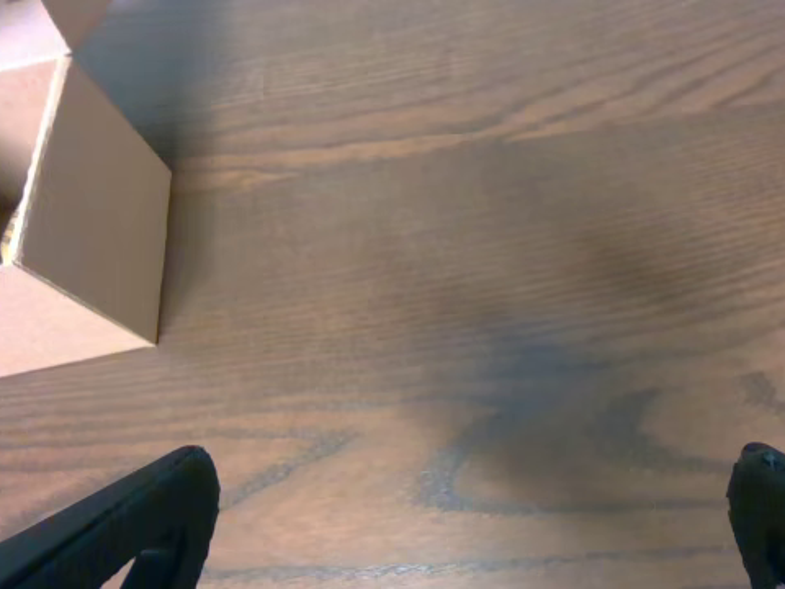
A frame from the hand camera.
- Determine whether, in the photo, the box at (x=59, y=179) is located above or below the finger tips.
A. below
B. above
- B
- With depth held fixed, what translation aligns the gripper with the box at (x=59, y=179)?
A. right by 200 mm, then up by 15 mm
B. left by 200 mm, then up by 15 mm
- B
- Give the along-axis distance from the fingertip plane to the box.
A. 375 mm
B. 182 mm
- B
